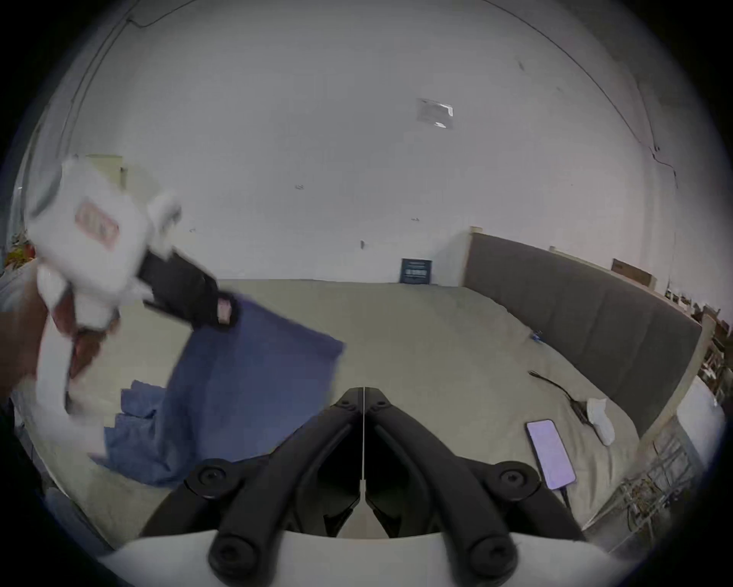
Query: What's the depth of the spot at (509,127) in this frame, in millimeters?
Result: That's 921 millimeters.
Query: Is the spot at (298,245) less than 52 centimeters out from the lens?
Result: no
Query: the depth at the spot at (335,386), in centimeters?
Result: It's roughly 41.0 centimeters from the lens.
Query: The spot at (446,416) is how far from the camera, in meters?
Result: Close to 0.350 meters.
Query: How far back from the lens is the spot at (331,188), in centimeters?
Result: Roughly 99.0 centimeters from the viewpoint.
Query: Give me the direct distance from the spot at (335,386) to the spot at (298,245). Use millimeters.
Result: Around 838 millimeters.
